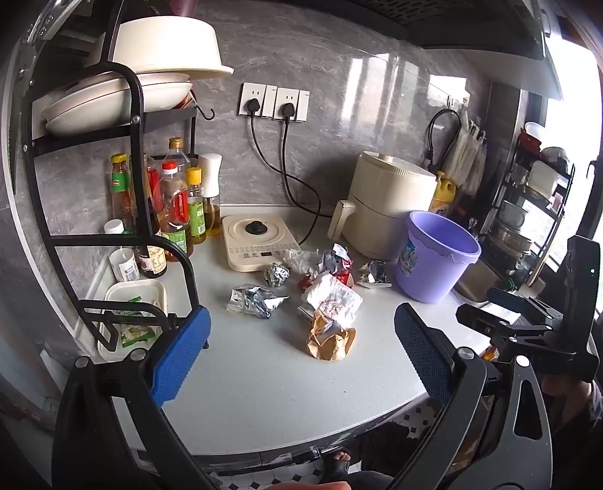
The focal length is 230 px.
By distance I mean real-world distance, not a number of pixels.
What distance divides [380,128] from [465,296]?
735 mm

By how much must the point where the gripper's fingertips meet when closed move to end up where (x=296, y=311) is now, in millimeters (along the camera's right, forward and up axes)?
(-7, 289, -96)

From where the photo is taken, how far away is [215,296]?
41.4 cm

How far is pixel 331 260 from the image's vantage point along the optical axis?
45.2cm

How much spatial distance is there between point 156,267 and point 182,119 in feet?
0.940

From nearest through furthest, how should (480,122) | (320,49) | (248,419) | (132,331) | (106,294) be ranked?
(248,419) < (132,331) < (106,294) < (320,49) < (480,122)

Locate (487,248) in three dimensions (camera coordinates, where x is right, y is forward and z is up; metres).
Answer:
(0.766, 0.723, -0.026)

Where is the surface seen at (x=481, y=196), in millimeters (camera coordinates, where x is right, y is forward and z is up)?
(793, 775, 199)

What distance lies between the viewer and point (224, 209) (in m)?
0.628

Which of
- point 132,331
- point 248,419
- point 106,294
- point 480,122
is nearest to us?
point 248,419

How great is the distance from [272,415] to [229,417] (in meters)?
0.057

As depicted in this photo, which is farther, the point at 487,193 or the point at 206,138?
the point at 487,193

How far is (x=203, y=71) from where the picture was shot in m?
0.176

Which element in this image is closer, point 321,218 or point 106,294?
point 106,294

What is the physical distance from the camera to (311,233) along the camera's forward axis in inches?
26.50

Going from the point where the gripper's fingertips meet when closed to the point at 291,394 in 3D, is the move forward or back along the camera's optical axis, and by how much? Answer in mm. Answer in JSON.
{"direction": "forward", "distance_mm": 148}

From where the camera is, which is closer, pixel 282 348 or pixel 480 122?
pixel 282 348

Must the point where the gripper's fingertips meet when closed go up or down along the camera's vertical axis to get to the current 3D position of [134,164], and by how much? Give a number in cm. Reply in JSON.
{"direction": "up", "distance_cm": 10.2}

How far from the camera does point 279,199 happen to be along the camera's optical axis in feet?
2.219

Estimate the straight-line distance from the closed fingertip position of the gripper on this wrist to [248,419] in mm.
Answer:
235

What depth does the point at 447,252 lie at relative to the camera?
0.383 metres

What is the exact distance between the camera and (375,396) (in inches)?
11.22

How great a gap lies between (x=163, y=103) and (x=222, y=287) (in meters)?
0.349

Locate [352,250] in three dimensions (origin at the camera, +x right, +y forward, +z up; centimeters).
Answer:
(14.2, 63.0, -2.2)

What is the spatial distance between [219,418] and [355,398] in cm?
19.7

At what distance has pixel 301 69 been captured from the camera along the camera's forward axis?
18.81 inches

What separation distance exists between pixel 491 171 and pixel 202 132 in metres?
1.100
